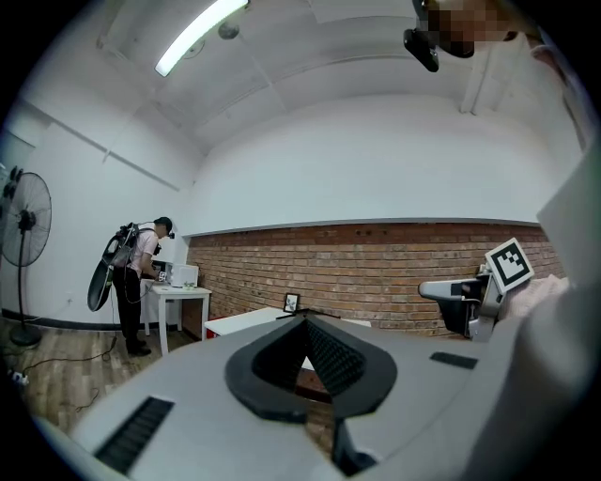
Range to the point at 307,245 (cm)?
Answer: 113.0 cm.
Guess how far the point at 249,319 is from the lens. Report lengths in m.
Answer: 0.755 m.
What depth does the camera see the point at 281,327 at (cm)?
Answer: 9.1 cm.
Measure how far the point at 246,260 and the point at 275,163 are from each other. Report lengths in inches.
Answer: 39.9 in.
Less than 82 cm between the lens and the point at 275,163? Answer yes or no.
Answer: No.
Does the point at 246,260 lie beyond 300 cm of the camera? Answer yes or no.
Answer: No.
